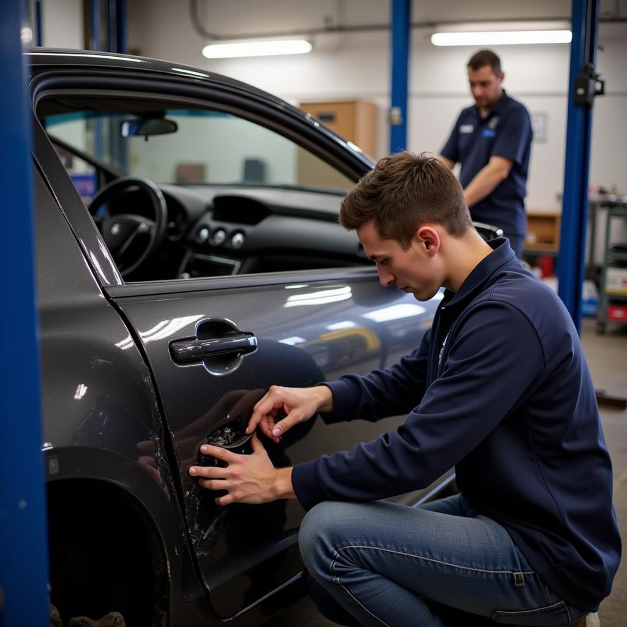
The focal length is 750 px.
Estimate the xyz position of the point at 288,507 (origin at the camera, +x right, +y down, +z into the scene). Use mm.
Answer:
(-58, 441, 1695)

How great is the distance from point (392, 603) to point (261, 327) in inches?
24.7

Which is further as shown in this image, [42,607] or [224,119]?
[224,119]

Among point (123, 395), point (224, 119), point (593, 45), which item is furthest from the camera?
point (224, 119)

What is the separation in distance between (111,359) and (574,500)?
91cm

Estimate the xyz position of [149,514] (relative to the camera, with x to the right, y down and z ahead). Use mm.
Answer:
(-296, 363, 1350)

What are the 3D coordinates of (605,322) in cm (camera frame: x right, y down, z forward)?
(278, 8, 711)

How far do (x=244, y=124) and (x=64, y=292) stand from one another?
9.89m

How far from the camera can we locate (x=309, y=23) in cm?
1041

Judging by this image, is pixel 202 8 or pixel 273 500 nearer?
pixel 273 500

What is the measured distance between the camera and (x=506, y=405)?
54.4 inches

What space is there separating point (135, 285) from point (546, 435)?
857 millimetres

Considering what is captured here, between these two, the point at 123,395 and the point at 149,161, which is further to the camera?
the point at 149,161

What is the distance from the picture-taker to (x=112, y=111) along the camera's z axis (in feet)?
7.98

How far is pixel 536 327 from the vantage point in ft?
4.55

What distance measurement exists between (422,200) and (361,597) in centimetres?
79

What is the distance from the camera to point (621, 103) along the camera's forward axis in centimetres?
901

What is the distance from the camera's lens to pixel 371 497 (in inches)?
57.7

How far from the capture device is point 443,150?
4.43 m

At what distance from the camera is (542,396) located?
4.66 ft

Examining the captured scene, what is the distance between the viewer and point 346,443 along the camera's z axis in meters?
1.90

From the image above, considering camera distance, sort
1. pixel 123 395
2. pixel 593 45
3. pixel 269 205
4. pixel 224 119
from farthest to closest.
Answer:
pixel 224 119, pixel 593 45, pixel 269 205, pixel 123 395

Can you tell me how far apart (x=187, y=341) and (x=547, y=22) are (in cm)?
896
